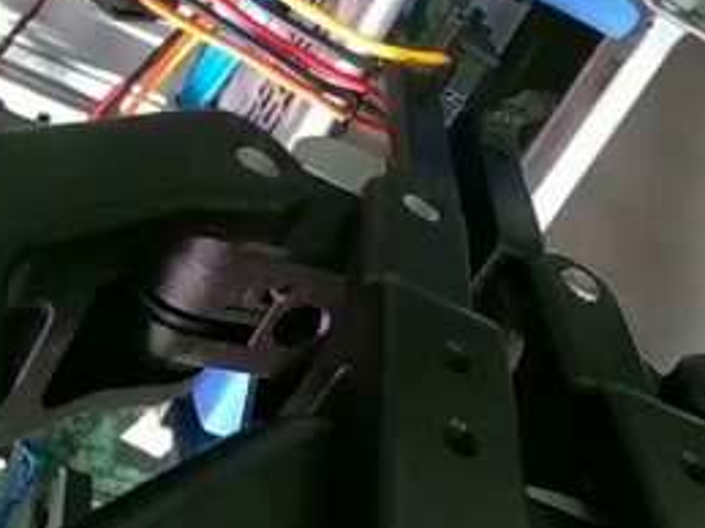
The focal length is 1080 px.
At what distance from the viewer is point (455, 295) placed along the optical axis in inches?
4.17

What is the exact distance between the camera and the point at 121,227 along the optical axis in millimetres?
93

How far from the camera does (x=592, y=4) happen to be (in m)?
0.152

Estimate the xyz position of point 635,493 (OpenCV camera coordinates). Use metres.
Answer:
(0.023, 0.019, 0.090)

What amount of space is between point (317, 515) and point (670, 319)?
0.166 m

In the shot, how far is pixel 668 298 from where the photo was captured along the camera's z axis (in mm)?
234

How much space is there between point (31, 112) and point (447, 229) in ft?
0.757

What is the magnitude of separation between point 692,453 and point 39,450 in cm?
29.6

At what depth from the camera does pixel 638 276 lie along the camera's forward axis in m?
0.247

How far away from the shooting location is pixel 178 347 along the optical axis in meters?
0.111

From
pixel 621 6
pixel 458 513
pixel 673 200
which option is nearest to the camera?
pixel 458 513

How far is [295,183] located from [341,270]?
10mm

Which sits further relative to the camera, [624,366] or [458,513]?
[624,366]

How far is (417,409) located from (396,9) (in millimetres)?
93

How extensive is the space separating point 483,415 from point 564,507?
1.3 cm

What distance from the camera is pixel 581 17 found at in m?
0.153

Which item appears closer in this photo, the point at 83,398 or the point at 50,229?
the point at 50,229

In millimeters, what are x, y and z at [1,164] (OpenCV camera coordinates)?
(-30, -8, 91)

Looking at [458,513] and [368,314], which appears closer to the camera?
[458,513]

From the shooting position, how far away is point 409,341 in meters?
0.091

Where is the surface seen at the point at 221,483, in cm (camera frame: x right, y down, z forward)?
(-0.9, 1.6, 7.9)

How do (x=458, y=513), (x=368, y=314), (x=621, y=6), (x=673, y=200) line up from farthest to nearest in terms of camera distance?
(x=673, y=200), (x=621, y=6), (x=368, y=314), (x=458, y=513)

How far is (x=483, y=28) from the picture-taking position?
16.0 cm
